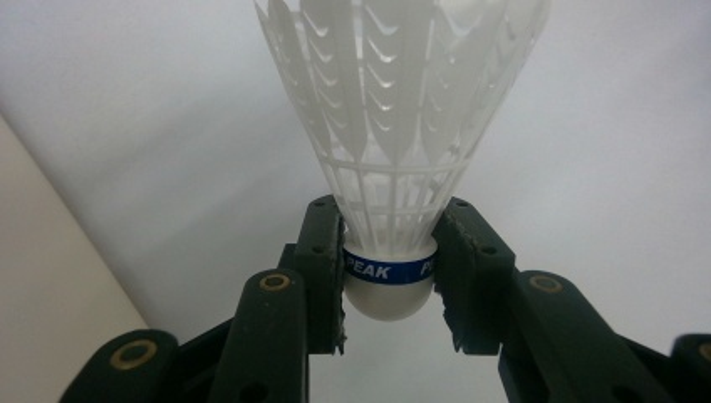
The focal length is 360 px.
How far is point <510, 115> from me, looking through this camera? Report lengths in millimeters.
184 millimeters
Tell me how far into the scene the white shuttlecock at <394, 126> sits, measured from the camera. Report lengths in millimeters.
59 millimeters
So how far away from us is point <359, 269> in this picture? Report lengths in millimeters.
80 millimeters
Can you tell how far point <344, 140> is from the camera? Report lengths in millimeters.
63 millimeters
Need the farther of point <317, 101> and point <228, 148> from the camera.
Point <228, 148>
